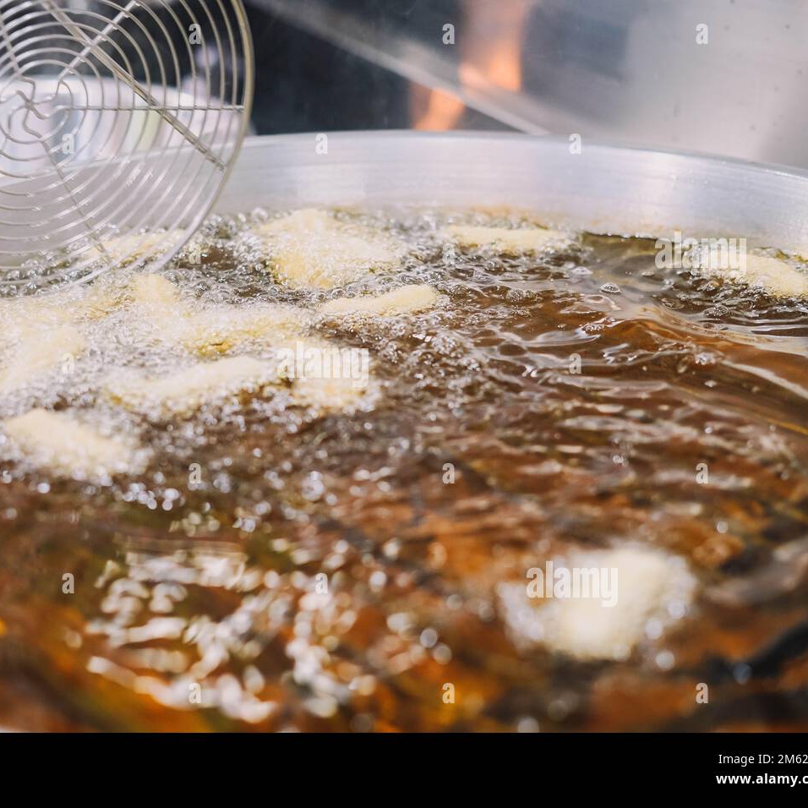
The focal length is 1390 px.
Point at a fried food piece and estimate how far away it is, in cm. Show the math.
Position in the image: (605, 602)
Opposite edges: (515, 625), (693, 580)
Size in pixels = sqrt((693 - 515)^2 + (625 - 580)^2) = 184 px
Physical size ≈ 6.0 cm
Distance from the camera = focal length * physical size / size in pixels = 1390 * 6.0 / 184 = 45.3 cm
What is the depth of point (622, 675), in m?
0.436
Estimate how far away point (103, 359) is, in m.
0.597
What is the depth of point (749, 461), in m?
0.524
